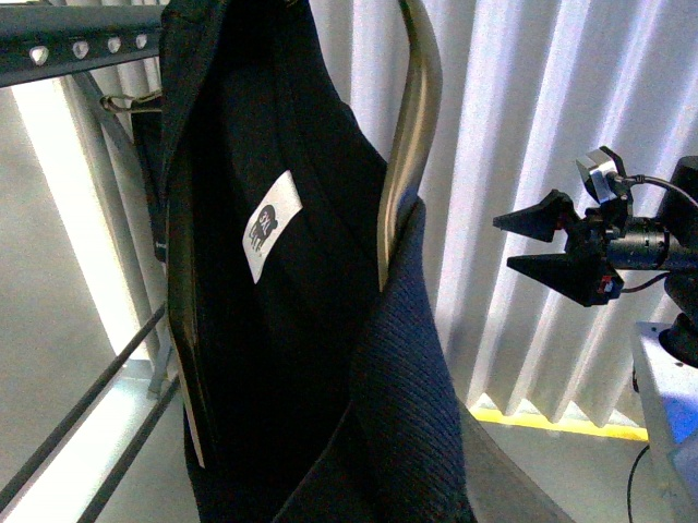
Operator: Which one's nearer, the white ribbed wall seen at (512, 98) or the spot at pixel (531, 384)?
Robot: The white ribbed wall seen at (512, 98)
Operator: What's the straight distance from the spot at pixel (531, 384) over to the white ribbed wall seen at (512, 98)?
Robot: 109.8 cm
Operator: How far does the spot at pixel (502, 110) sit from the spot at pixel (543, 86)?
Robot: 10.7 cm
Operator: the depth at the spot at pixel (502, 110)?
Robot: 105.7 cm
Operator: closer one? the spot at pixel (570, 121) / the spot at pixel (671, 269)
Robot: The spot at pixel (671, 269)
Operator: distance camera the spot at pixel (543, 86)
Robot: 97.9 cm
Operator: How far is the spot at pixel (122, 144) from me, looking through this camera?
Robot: 115.2 cm
